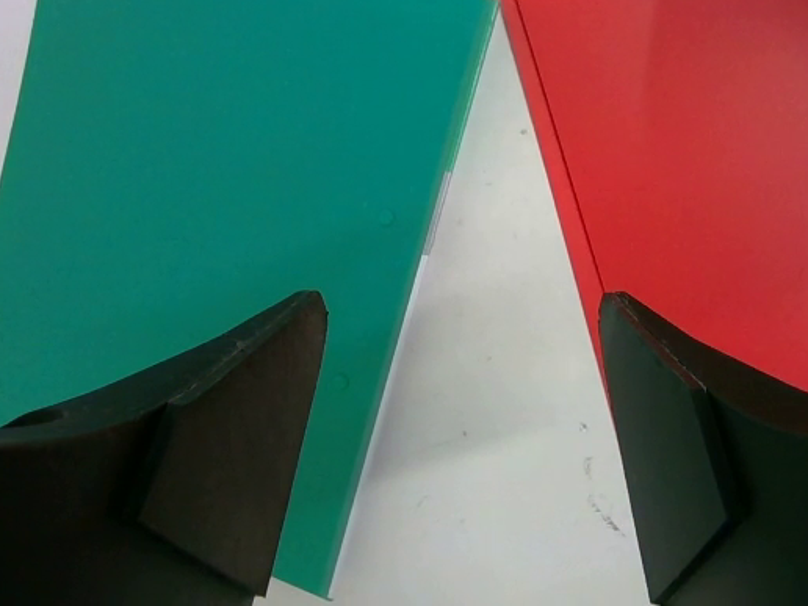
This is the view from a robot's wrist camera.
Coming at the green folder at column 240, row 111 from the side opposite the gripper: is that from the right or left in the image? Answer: left
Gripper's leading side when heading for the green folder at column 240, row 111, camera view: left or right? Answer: left
